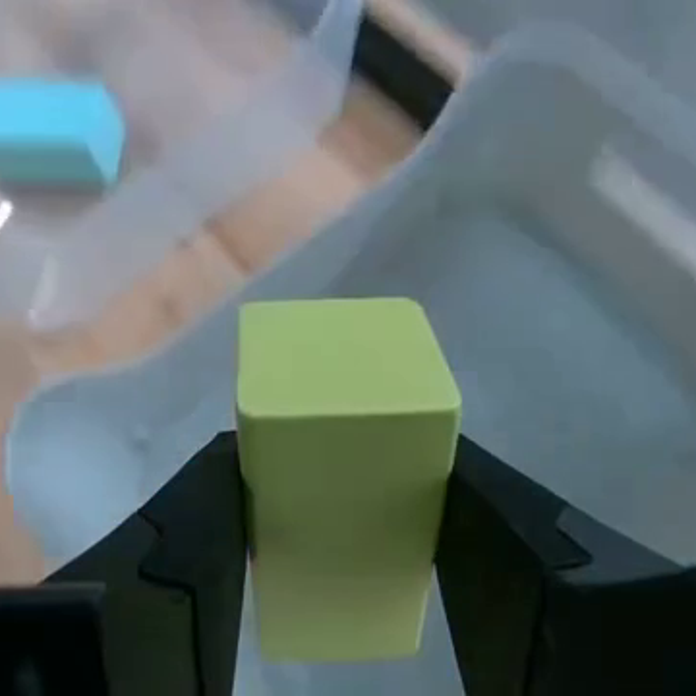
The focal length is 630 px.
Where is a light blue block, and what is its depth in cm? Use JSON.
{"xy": [35, 128], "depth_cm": 24.4}
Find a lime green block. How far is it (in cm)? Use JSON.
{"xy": [348, 393], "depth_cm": 8.3}
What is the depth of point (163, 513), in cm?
7.4
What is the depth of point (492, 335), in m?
0.236
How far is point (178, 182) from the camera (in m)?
0.232
